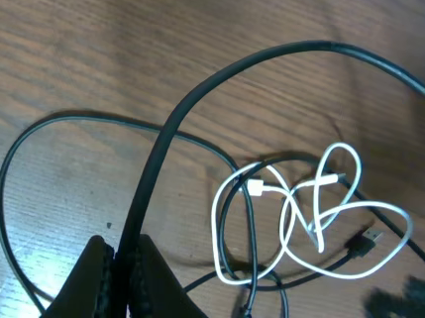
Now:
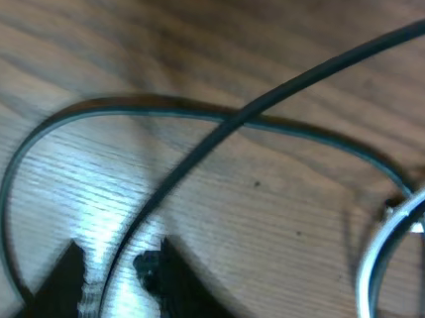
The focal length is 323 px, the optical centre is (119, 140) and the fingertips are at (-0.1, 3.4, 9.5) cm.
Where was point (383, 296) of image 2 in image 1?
[227, 230]
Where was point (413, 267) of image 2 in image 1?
[242, 212]
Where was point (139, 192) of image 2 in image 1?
[85, 174]
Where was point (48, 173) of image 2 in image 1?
[27, 163]
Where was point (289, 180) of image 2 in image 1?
[170, 162]
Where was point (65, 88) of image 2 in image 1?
[42, 110]
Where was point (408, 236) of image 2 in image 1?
[238, 192]
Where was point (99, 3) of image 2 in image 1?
[61, 64]
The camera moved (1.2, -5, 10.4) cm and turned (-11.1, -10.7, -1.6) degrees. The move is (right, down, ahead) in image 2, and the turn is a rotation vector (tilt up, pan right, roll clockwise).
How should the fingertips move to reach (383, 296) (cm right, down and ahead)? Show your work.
In image 1: (227, 230)
Lens distortion: small
Corrected for the turn = (227, 230) rotated by (11.1, 10.7, 1.6) degrees = (292, 174)
Disparity in y = 174 − 296 = -122 px
Pixels from centre = 174 − 140 = 34 px
Depth = (focal length × move down − pixels from centre × move ahead) / disparity = (323 × (-5) − 34 × 10.4) / (-122) = (-1615 − 353.6) / (-122) = -1968.6 / (-122) = 16.1 cm
Right of the camera ≈ 13.3 cm
Down from the camera ≈ 7.9 cm
From the fingertips = (right, down, depth) − fingertips = (13.3, 7.9, 16.1) − (-0.1, 3.4, 9.5) = (13.4, 4.5, 6.6) cm
Is that point where the fingertips would close? no
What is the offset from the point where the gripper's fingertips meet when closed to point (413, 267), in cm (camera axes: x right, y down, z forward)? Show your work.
In image 1: (242, 212)
Lens distortion: small
Corrected for the turn = (242, 212) rotated by (11.1, 10.7, 1.6) degrees = (312, 156)
Disparity in y = 156 − 267 = -111 px
Pixels from centre = 156 − 140 = 16 px
Depth = (focal length × move down − pixels from centre × move ahead) / disparity = (323 × (-5) − 16 × 10.4) / (-111) = (-1615 − 166.4) / (-111) = -1781.4 / (-111) = 16.0 cm
Right of the camera ≈ 14.8 cm
Down from the camera ≈ 6.5 cm
From the fingertips = (right, down, depth) − fingertips = (14.8, 6.5, 16.0) − (-0.1, 3.4, 9.5) = (14.9, 3.1, 6.5) cm
Is that point where the fingertips would close? no
